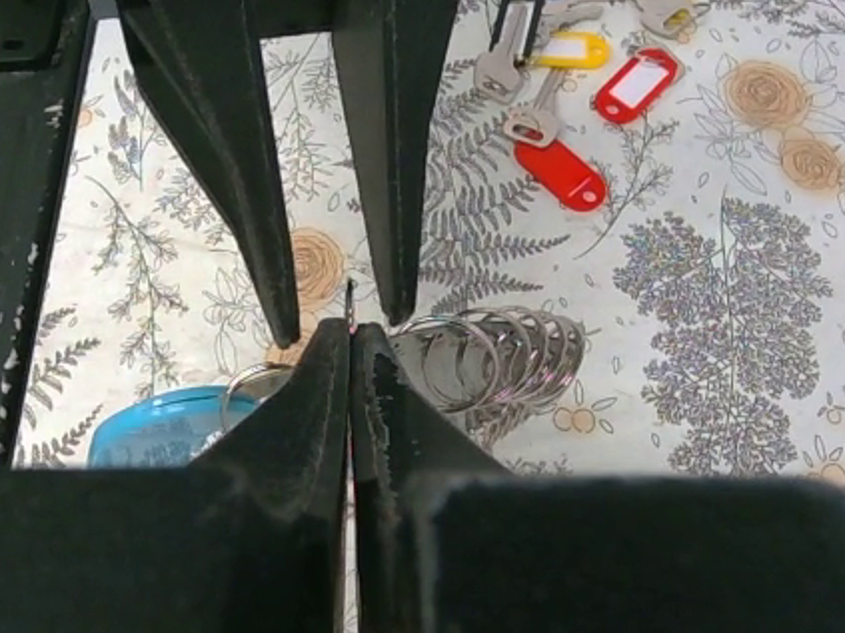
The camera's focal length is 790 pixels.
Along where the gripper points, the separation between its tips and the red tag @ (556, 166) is 6.9 inches.
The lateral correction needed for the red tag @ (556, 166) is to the right.
